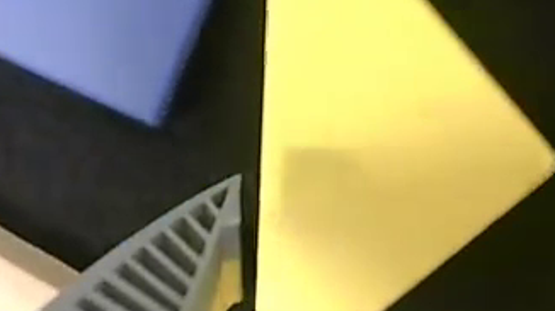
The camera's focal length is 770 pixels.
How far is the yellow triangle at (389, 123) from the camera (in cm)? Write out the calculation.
Real size ≈ 4.6 cm
Edges: (262, 119), (534, 129)
Size in the image = √((534 - 262)² + (129 - 119)²) = 272 px
Distance from the camera = focal length × real size / size in the image = 770 × 4.6 / 272 = 13.0 cm
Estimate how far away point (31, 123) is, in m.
0.14
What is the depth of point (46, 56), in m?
0.13
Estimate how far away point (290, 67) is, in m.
0.12
